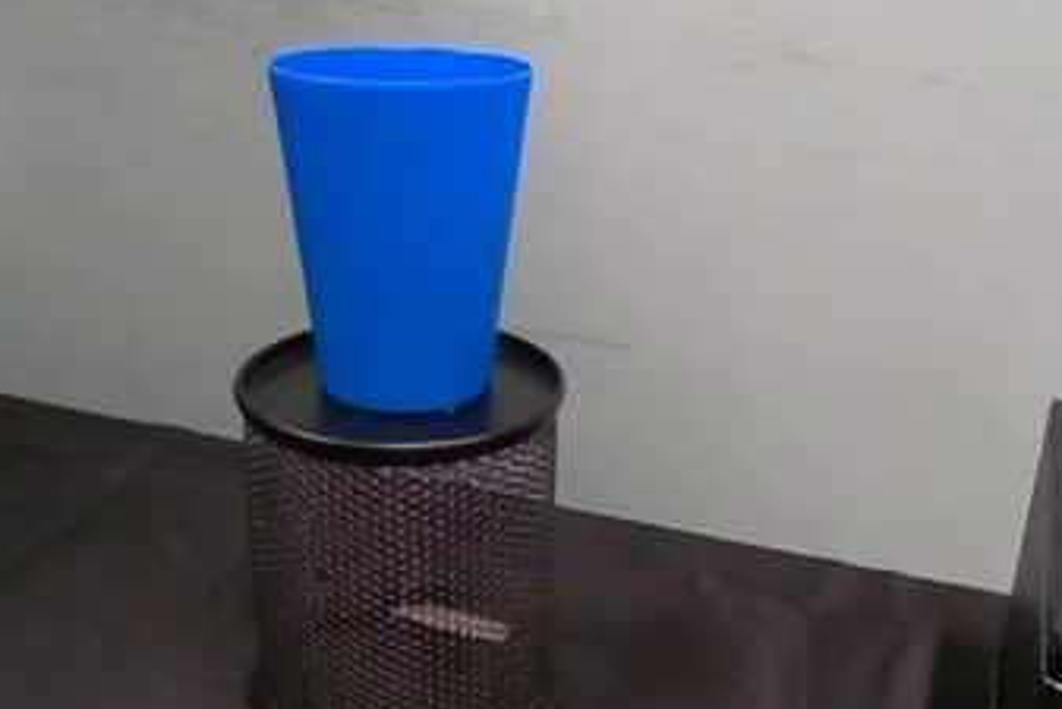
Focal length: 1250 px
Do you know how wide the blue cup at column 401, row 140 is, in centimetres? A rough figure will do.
About 5cm.
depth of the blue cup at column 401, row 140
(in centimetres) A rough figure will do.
Looks like 27cm.
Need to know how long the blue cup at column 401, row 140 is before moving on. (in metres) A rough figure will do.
0.09m or so.
